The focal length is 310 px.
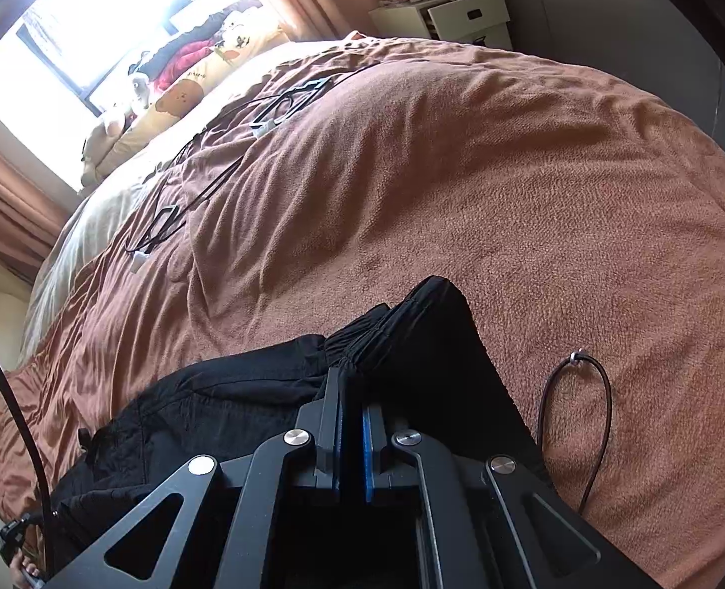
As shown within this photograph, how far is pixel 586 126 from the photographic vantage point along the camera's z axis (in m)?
0.174

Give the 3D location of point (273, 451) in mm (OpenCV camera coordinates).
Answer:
(-23, 40, 73)

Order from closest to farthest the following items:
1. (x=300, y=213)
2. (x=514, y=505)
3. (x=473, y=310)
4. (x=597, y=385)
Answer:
(x=514, y=505) → (x=597, y=385) → (x=473, y=310) → (x=300, y=213)

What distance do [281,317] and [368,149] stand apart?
0.140 metres

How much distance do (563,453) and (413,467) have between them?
0.087m

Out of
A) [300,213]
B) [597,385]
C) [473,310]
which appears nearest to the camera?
[597,385]

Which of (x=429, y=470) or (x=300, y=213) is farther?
(x=300, y=213)

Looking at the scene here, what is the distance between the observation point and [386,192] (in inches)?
8.35

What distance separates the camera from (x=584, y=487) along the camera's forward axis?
0.095 metres

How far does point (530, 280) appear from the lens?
6.00 inches

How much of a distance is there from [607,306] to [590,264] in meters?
0.026

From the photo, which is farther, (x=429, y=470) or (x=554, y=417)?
(x=554, y=417)

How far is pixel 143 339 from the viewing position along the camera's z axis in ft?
0.874

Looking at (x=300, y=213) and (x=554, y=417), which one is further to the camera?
(x=300, y=213)

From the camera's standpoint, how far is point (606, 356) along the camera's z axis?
0.117 meters

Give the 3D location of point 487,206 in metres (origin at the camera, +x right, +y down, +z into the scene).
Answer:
(0.078, -0.055, 0.183)

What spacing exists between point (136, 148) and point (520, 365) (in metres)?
1.502

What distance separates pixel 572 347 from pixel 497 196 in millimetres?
104

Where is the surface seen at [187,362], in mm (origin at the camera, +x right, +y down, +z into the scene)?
(-145, 56, 231)

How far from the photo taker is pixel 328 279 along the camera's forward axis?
209 millimetres

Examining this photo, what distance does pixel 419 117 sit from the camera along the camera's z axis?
0.708 feet

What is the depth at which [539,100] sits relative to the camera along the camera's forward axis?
0.192 m

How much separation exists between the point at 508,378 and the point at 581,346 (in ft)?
0.134
